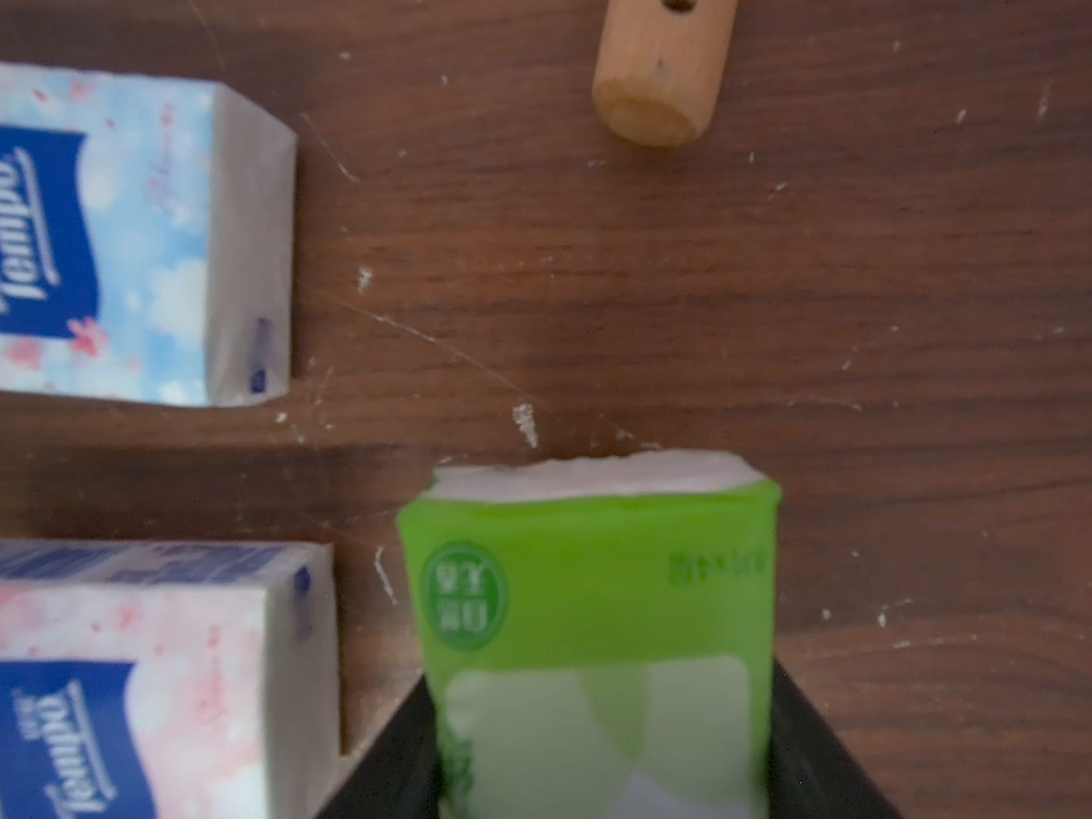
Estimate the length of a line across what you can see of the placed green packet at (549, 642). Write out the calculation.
Physical size ≈ 4.6 cm
Endpoints: (421, 642), (772, 642)
Size in pixels = 772 − 421 = 351 px
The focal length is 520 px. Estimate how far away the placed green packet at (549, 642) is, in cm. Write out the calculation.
Depth = focal length × physical size / size in pixels = 520 × 4.6 / 351 = 6.8 cm
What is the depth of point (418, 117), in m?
0.112
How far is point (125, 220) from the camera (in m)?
0.088
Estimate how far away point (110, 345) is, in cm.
9.0
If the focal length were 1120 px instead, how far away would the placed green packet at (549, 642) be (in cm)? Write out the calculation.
Depth = focal length × physical size / size in pixels = 1120 × 4.6 / 351 = 14.7 cm
